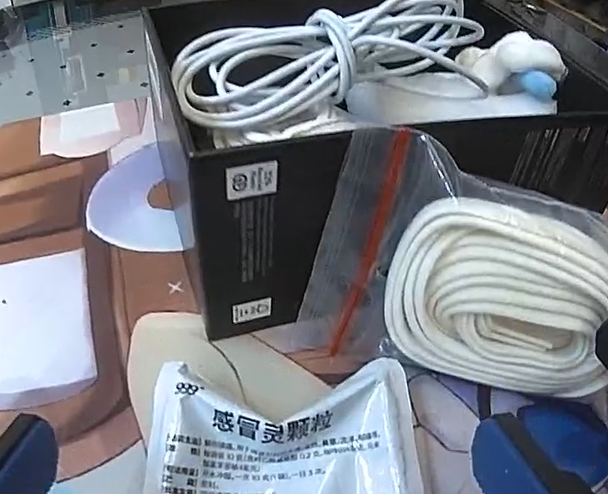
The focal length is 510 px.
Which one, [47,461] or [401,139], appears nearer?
[47,461]

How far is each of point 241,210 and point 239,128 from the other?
0.134ft

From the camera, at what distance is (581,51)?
1.415ft

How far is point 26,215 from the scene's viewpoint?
0.661 feet

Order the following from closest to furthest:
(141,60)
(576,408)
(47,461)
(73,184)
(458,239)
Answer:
(47,461)
(458,239)
(576,408)
(73,184)
(141,60)

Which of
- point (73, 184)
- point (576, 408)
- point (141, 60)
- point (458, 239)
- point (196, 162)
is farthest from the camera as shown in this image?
point (141, 60)

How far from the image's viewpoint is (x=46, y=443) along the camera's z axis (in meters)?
0.094

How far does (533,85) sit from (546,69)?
0.045 ft

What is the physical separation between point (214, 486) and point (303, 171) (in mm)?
85

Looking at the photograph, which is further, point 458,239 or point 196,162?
point 458,239

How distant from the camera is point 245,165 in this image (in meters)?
0.119

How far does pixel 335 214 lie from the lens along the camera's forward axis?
0.451 feet

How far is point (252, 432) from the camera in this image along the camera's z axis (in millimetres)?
128

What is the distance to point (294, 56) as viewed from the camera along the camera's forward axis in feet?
0.579

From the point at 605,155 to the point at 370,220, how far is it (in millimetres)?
107

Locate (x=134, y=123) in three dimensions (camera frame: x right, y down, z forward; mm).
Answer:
(-89, -67, 256)

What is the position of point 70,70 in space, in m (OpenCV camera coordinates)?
(-0.162, -0.127, 0.317)

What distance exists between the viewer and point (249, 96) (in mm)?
165

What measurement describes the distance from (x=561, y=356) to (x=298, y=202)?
0.305 ft

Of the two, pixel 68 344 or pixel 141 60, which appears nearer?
pixel 68 344

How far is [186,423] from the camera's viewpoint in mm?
127

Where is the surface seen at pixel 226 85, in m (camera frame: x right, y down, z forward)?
(-0.026, -0.056, 0.167)

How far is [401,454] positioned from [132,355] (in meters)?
0.090
